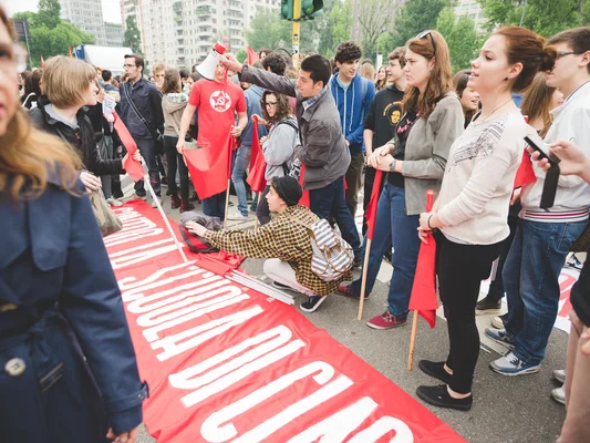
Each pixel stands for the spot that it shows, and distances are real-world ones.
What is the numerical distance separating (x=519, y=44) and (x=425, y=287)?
1.49 m

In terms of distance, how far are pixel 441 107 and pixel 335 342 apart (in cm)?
188

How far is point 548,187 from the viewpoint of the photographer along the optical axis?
5.84 feet

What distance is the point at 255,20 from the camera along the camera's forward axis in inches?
2825

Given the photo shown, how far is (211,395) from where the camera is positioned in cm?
251

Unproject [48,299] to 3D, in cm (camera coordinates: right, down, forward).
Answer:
(-67, 21, 103)

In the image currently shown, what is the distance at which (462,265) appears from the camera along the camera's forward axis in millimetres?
2229

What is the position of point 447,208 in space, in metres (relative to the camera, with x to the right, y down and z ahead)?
(0.83, -0.07, 2.18)

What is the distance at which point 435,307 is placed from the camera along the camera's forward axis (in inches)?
105

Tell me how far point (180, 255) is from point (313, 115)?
2298 millimetres

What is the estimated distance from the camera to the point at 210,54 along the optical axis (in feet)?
14.4

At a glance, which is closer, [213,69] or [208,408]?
[208,408]

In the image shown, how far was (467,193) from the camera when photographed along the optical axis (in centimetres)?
208

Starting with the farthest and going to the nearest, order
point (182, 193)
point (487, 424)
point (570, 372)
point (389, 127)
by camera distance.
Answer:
1. point (182, 193)
2. point (389, 127)
3. point (487, 424)
4. point (570, 372)

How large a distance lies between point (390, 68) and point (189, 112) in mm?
2602

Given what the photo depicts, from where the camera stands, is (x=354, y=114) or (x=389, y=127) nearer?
(x=389, y=127)

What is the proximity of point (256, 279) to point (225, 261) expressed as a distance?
1.91 feet

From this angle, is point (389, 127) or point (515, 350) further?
point (389, 127)

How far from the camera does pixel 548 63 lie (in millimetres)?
2094

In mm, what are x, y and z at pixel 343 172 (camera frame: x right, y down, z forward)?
(478, -487, 3891)

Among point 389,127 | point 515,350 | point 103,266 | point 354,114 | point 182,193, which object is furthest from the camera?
point 182,193

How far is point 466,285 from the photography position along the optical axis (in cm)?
226

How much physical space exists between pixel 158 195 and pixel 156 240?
6.66 feet
